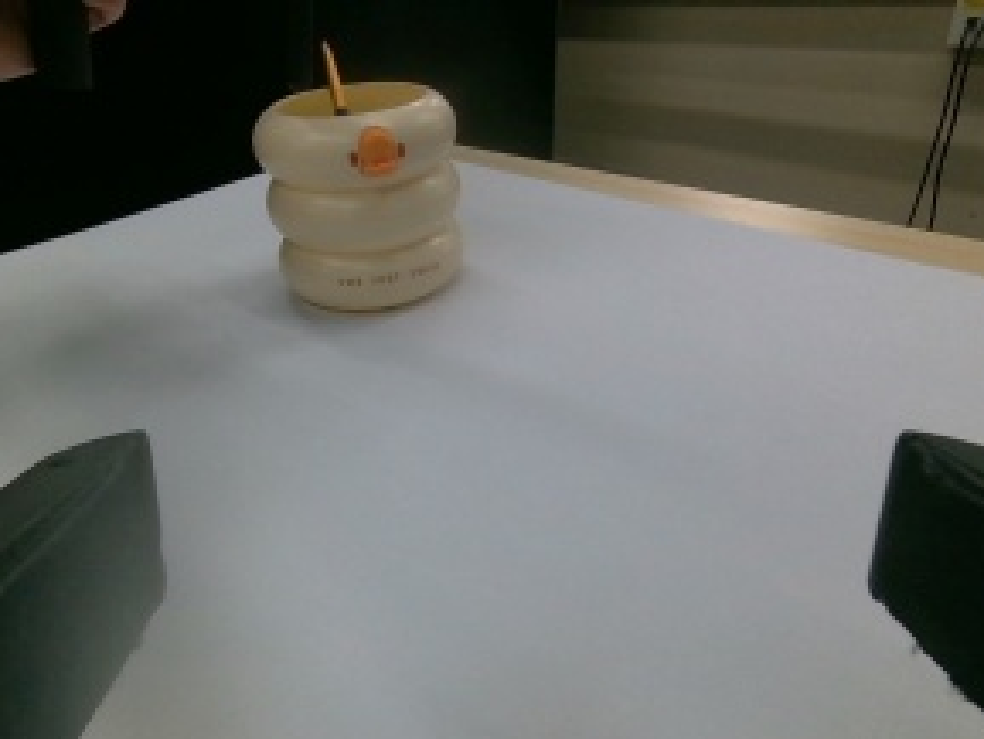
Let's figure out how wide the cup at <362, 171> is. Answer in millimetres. My estimate is 97 millimetres.
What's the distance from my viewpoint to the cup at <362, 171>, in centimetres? Somewhere near 33.9 centimetres.
